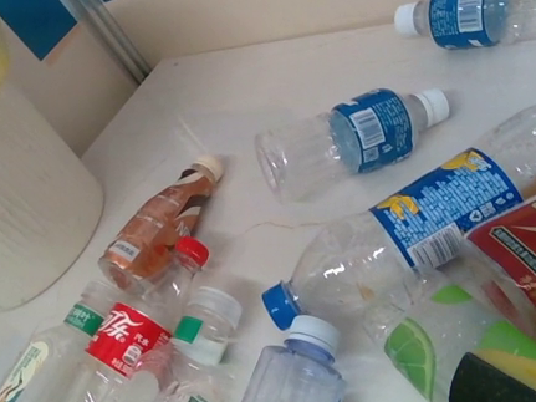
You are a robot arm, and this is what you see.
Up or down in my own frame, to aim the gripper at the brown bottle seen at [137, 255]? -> Down.
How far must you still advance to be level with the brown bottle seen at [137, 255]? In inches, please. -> About 11.6 in.
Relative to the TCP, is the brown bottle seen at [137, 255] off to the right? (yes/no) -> No.
